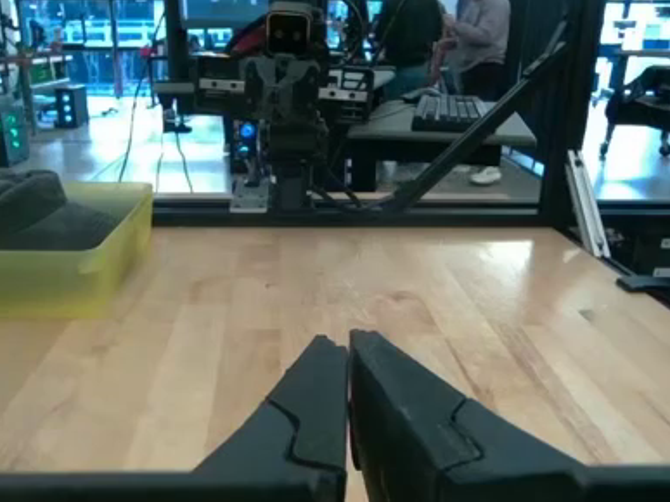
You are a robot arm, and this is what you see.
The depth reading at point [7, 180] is 52.5 cm.
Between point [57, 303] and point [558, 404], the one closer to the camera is point [558, 404].
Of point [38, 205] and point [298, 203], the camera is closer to point [38, 205].
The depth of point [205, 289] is 55.9 cm.
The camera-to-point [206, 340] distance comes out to 47.1 cm.
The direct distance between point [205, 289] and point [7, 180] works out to 22.2 cm.
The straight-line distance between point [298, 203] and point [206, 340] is 33.1 cm.
